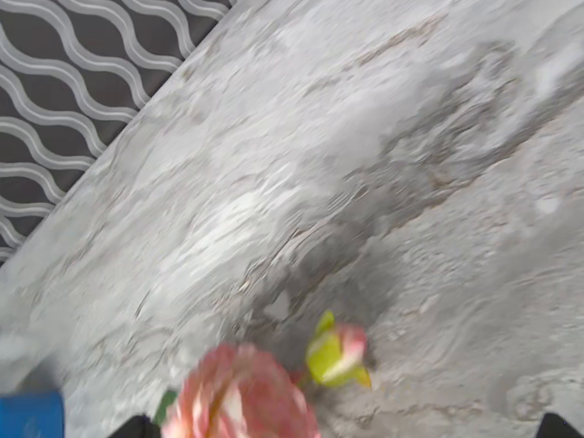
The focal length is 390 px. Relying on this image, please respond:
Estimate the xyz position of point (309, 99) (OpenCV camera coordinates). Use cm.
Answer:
(1.6, -9.4, 32.8)

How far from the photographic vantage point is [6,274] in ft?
1.74

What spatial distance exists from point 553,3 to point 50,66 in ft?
1.58

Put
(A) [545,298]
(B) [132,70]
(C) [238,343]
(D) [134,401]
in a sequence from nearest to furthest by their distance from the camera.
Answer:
(A) [545,298], (C) [238,343], (D) [134,401], (B) [132,70]

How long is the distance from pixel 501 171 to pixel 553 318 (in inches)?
3.24

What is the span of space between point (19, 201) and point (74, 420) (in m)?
0.29

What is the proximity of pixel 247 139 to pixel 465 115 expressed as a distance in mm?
191

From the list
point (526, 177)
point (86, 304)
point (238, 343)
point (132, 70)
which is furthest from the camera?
point (132, 70)

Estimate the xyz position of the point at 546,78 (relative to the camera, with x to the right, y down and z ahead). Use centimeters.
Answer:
(15.5, -8.0, 21.6)

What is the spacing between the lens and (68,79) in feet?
1.55

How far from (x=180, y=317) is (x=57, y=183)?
1.029 ft

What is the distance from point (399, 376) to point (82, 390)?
292 mm

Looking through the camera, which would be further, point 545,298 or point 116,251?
point 116,251

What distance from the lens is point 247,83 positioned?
385 mm

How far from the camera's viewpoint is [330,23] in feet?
1.14

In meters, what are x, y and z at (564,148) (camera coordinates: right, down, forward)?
(0.153, -0.037, 0.197)

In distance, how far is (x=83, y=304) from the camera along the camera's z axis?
41.1 centimetres

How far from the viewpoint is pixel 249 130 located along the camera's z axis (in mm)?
360

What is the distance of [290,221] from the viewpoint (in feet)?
0.96

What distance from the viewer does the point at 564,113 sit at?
0.666ft

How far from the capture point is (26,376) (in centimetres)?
42.4

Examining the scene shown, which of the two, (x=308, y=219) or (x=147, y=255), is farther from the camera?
(x=147, y=255)

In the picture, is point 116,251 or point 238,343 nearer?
point 238,343
